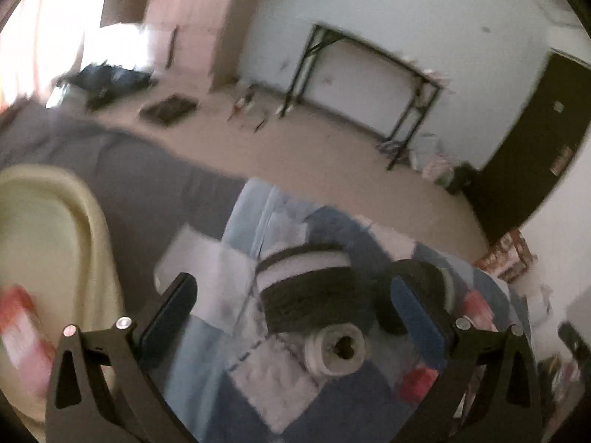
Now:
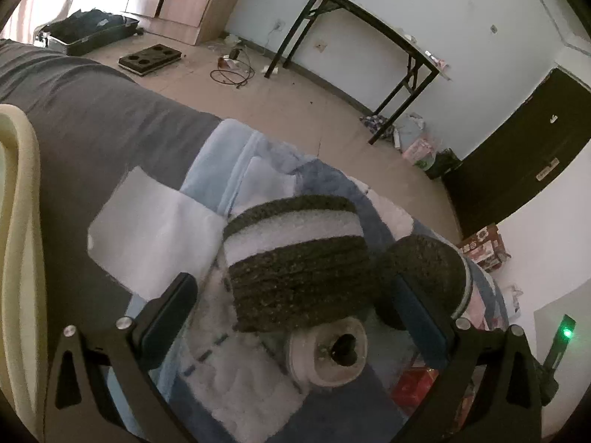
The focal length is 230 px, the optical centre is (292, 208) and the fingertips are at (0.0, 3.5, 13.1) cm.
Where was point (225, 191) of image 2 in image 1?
[254, 240]
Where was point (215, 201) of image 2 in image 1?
[247, 248]
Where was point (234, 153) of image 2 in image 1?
[258, 210]
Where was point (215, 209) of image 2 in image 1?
[248, 253]
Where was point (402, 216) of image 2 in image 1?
[404, 243]
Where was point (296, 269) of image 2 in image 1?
[300, 289]
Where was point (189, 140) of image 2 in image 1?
[222, 201]
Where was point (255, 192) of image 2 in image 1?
[277, 238]
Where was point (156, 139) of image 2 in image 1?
[197, 201]
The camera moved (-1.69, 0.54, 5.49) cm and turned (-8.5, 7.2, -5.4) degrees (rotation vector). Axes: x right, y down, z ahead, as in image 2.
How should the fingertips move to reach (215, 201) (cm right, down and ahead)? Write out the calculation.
Same point in image 1: (247, 248)
Lens distortion: small
Without the rotation = (247, 248) rotated by (8.5, -7.2, 5.4) degrees = (215, 208)
Disparity in y = 208 − 201 = 7 px, too small to triangulate
Estimated depth ≈ 14.4 cm
Right of the camera ≈ -5.0 cm
Down from the camera ≈ -0.5 cm
From the fingertips = (right, down, depth) − fingertips = (-5.0, -0.5, 14.4) − (0.0, 3.5, 13.1) = (-5.0, -4.0, 1.3) cm
Between the fingers? no
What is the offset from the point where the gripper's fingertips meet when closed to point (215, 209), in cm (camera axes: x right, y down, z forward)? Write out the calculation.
Same point in image 1: (248, 253)
Lens distortion: small
Without the rotation = (248, 253) rotated by (8.5, -7.2, 5.4) degrees = (216, 213)
Disparity in y = 213 − 209 = 4 px, too small to triangulate
Estimated depth ≈ 14.2 cm
Right of the camera ≈ -4.9 cm
Down from the camera ≈ 0.0 cm
From the fingertips = (right, down, depth) − fingertips = (-4.9, 0.0, 14.2) − (0.0, 3.5, 13.1) = (-4.9, -3.5, 1.1) cm
Between the fingers? no
